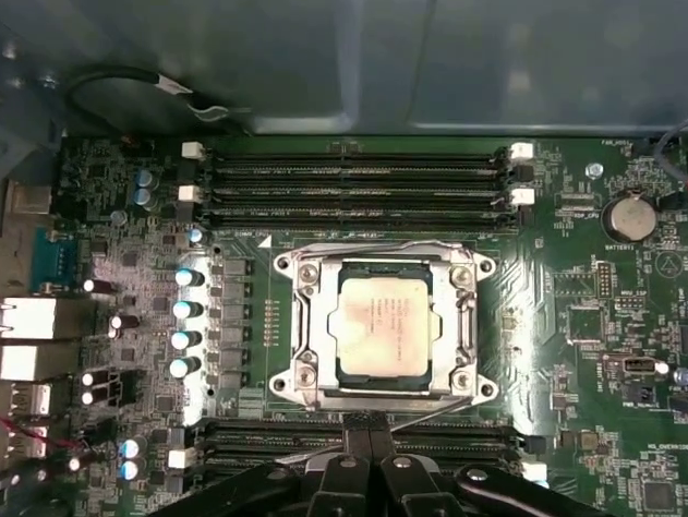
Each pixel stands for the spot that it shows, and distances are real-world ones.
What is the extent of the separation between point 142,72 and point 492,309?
6.88 inches

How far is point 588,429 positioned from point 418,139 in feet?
0.502

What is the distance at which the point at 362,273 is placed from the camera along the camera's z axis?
0.198 meters

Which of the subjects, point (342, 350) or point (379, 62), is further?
point (342, 350)

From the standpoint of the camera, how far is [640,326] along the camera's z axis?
19.6 centimetres

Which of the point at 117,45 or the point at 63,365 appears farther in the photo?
the point at 63,365

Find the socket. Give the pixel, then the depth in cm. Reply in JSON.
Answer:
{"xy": [302, 324], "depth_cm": 19.5}

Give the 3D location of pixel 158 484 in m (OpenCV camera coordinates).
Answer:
(-0.084, 0.103, 0.193)

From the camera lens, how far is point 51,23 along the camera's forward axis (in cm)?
13.4

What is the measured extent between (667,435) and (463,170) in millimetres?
149

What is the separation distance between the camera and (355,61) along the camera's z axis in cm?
15.3

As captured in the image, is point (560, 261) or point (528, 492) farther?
point (560, 261)

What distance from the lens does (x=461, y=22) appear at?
0.130 meters

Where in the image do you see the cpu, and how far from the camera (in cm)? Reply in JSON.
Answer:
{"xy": [384, 326], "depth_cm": 19.1}

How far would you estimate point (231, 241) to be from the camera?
20.6 cm

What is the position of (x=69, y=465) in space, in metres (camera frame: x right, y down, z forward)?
(-0.120, 0.090, 0.185)

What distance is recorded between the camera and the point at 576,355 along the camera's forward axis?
19.5cm

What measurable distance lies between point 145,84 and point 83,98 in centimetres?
2.6

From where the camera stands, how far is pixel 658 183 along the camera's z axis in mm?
203
